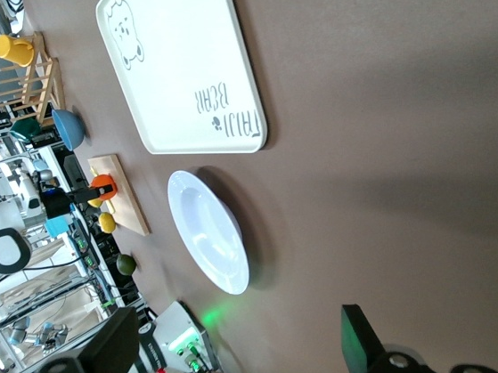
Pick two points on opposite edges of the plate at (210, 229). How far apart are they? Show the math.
Real size: about 21.2 cm
Edge pixels: (179, 171), (240, 293)
Size in pixels = sqrt((240 - 179)^2 + (293 - 171)^2) = 136 px
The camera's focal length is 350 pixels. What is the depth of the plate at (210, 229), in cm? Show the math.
Distance = focal length * real size / size in pixels = 350 * 21.2 / 136 = 54.6 cm
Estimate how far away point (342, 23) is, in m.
0.26
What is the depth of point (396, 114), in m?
0.26
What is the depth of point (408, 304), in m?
0.32
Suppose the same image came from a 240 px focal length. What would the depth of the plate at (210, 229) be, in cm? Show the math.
Distance = focal length * real size / size in pixels = 240 * 21.2 / 136 = 37.4 cm
